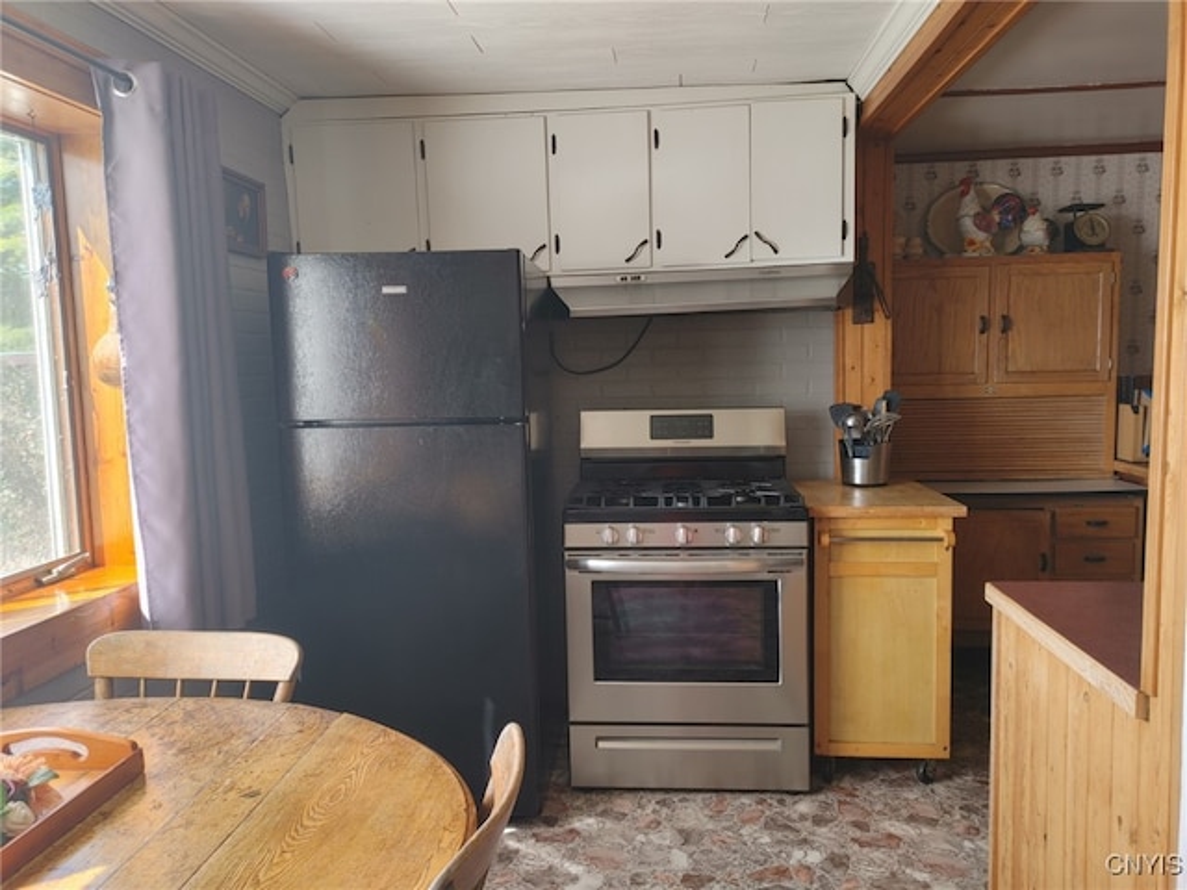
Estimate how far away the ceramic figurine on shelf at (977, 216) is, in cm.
347.1
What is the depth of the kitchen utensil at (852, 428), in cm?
285.0
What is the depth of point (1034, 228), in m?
3.46
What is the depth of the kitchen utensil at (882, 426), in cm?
286.7
